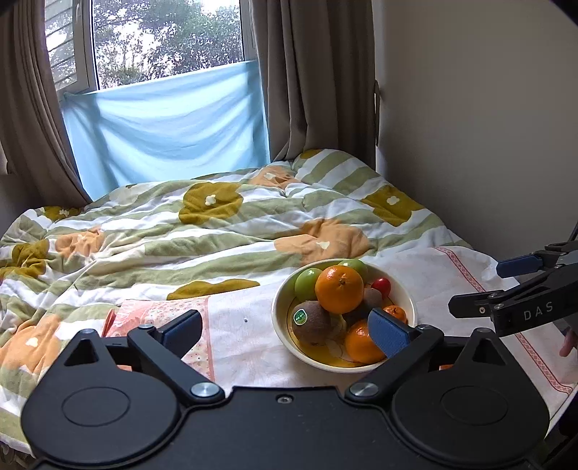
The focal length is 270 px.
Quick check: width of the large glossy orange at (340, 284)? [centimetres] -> Approximately 6 centimetres
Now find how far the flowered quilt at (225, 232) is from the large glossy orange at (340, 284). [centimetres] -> Approximately 62 centimetres
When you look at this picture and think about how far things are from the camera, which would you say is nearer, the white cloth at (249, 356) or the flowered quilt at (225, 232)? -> The white cloth
